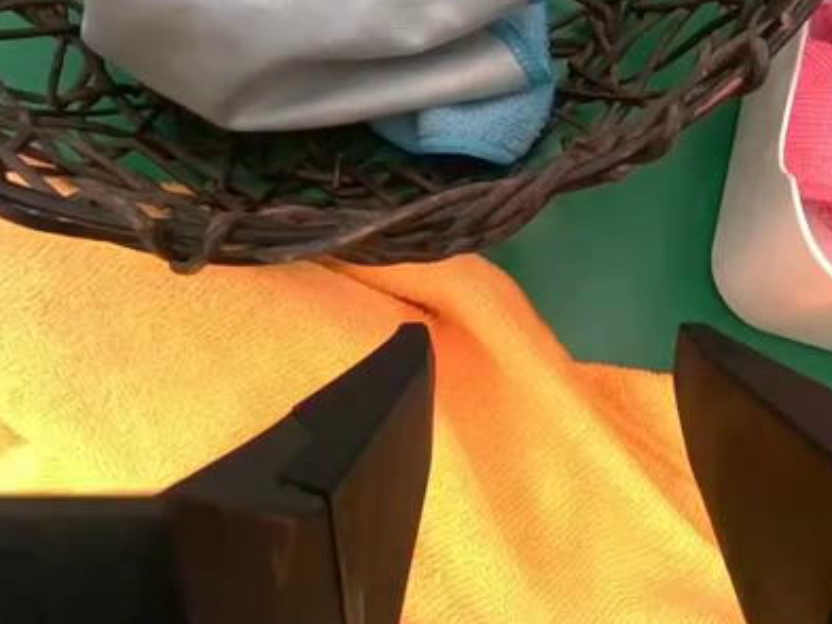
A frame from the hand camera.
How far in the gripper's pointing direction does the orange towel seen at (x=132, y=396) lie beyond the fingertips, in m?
0.064 meters

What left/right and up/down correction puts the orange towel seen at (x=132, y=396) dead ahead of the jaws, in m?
0.109 meters left, 0.047 meters down

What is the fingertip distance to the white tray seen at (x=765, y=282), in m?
0.119 meters

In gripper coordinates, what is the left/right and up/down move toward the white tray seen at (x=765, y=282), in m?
0.071 meters right, 0.025 meters down

